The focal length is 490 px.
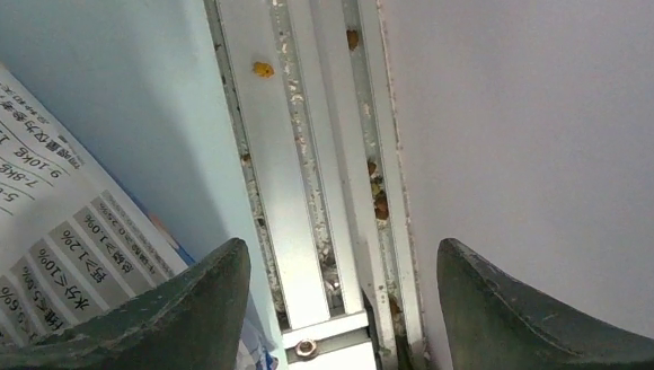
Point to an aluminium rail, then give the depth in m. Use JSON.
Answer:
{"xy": [294, 144], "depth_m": 0.230}

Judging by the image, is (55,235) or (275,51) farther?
(275,51)

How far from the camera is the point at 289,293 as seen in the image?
0.24m

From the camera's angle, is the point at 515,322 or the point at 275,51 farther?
the point at 275,51

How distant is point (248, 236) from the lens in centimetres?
21.5

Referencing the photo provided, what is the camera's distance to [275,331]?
22.9 centimetres

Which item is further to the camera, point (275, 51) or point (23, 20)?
point (275, 51)

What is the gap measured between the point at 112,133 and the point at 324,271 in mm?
119

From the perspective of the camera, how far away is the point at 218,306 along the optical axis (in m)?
0.12

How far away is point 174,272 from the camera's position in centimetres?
15.1

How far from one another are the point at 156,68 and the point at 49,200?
8.7 centimetres

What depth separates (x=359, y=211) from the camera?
26.8 centimetres

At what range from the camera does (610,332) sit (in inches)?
3.00

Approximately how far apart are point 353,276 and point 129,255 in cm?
13.9

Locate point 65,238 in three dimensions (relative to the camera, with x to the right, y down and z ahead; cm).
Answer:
(-6.4, 1.3, 12.0)

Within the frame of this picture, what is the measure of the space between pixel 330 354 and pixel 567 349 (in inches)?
8.07

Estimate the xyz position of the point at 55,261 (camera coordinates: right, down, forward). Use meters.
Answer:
(-0.064, 0.018, 0.115)

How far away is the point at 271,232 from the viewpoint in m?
0.24
